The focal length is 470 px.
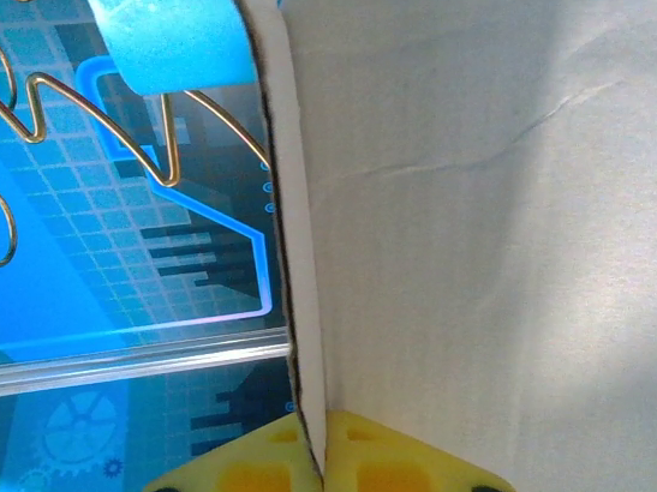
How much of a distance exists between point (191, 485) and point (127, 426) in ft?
2.710

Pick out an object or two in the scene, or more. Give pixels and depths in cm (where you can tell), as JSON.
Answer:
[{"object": "paper box", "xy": [472, 209]}, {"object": "blue patterned wall", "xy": [112, 270], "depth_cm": 64.9}, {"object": "metal rail", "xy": [88, 366], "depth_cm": 80.7}, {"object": "blue cup", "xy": [166, 18], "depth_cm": 10.2}]

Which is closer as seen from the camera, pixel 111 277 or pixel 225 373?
pixel 111 277

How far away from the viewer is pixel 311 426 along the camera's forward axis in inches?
2.82

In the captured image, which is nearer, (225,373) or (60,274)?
(60,274)

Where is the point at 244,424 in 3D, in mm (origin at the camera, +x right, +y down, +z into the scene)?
(-143, 303, 782)

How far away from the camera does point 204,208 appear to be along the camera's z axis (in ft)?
1.917

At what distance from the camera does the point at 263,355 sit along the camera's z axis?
84.3 centimetres

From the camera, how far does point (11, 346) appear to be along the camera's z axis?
753mm

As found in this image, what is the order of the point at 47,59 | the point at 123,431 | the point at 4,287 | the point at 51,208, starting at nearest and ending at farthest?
the point at 47,59, the point at 51,208, the point at 4,287, the point at 123,431

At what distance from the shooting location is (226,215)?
601mm

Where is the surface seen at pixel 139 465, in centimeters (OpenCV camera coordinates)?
(-30.5, 35.5, 73.7)

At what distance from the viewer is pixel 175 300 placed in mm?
736

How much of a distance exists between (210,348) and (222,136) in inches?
18.18

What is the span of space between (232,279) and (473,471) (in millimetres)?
669

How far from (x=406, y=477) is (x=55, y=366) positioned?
2.946 ft

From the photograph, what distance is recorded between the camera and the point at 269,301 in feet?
2.562

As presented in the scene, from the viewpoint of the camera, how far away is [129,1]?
100mm
